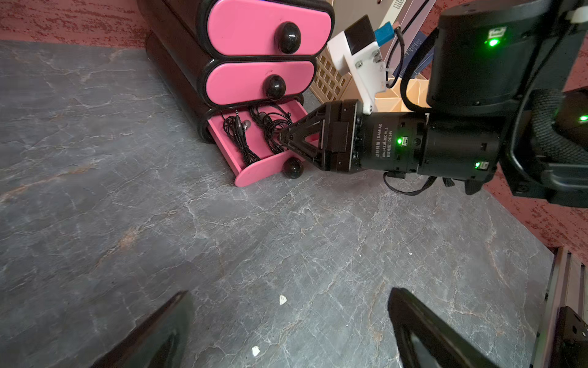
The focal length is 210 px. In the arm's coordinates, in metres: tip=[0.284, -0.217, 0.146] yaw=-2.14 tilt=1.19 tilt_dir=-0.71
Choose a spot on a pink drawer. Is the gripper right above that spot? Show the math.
Pink drawer: at (235, 79)
Where the gripper would land: (243, 334)
Error right in the picture: about -0.060 m
Error up in the picture: about 0.227 m
Picture right, in the arm's axes = (cos(yaw), sin(yaw)) = (cos(-2.14), sin(-2.14)) = (-0.539, -0.842)
Picture up, in the arm's axes = (-sin(yaw), cos(yaw)) = (0.842, -0.539)
Move = error right * picture right + error up * picture up = -0.060 * (-0.539, -0.842) + 0.227 * (0.842, -0.539) = (0.223, -0.072) m
New position = tip + move = (0.284, -0.217) + (0.223, -0.072) = (0.507, -0.289) m
Length of the move = sqrt(0.223^2 + (-0.072)^2) = 0.234 m
Lined up (within 0.02 m)? 0.234 >= 0.02, so no
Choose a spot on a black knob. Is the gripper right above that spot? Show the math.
Black knob: at (288, 37)
Where the gripper would land: (243, 334)
Error right in the picture: about -0.011 m (as if seen from straight overhead; perspective puts the point's pixel right of the landing spot)
Error up in the picture: about 0.242 m
Picture right, in the arm's axes = (cos(yaw), sin(yaw)) = (cos(-2.14), sin(-2.14)) = (-0.539, -0.842)
Picture up, in the arm's axes = (-sin(yaw), cos(yaw)) = (0.842, -0.539)
Move = error right * picture right + error up * picture up = -0.011 * (-0.539, -0.842) + 0.242 * (0.842, -0.539) = (0.210, -0.121) m
New position = tip + move = (0.284, -0.217) + (0.210, -0.121) = (0.494, -0.338) m
Length of the move = sqrt(0.210^2 + (-0.121)^2) = 0.242 m
Lined up (within 0.02 m)? 0.242 >= 0.02, so no
